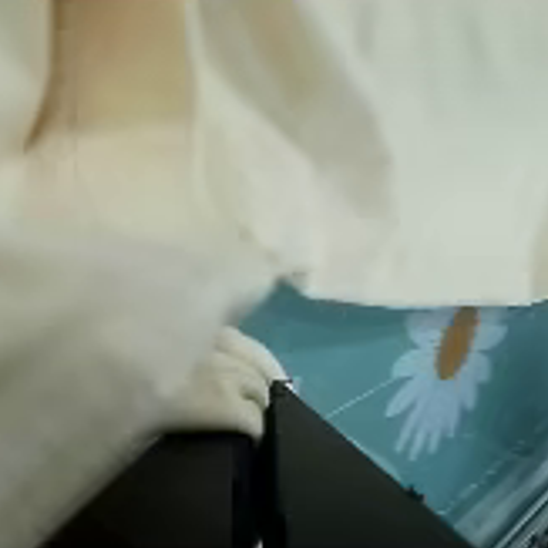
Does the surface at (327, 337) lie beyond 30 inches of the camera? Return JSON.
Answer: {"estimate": false}
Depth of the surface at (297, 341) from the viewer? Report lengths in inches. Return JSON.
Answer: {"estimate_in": 11.7}
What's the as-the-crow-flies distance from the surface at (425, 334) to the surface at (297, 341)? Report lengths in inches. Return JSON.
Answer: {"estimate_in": 4.0}
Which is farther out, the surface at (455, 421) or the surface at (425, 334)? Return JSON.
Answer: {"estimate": "surface at (455, 421)"}
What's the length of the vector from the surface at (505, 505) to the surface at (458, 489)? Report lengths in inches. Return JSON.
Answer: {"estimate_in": 3.7}
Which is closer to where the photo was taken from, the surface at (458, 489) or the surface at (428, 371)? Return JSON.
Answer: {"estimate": "surface at (428, 371)"}
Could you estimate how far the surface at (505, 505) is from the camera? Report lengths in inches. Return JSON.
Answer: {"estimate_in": 21.5}
